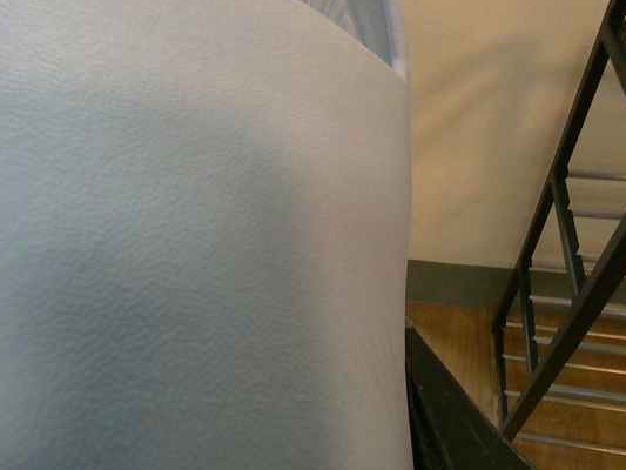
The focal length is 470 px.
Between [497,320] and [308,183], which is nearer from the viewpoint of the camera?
[308,183]

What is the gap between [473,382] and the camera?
2.102 ft

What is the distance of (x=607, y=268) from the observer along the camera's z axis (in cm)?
31.8

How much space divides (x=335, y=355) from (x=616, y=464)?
0.69 metres

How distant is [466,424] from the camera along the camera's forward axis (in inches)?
2.64

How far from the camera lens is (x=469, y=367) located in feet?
2.14

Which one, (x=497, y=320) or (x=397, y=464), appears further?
(x=497, y=320)

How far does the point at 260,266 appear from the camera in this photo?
2.42 inches

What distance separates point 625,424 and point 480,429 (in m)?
0.70

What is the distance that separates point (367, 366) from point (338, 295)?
0.01m

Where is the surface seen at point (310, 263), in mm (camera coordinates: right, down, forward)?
(0, 4, 64)

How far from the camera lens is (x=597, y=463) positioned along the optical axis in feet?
1.91

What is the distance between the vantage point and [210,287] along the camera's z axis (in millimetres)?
60

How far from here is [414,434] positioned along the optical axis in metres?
0.07

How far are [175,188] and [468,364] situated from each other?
66.6cm

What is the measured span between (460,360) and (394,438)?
63.9 centimetres

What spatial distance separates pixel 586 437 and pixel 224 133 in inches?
27.89

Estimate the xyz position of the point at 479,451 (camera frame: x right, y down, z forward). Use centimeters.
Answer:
(2.3, 2.9, 6.3)

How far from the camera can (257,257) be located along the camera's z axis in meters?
0.06

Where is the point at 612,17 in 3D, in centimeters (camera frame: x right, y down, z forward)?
(21.9, -15.9, 33.0)

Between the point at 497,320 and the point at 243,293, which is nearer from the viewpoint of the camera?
the point at 243,293
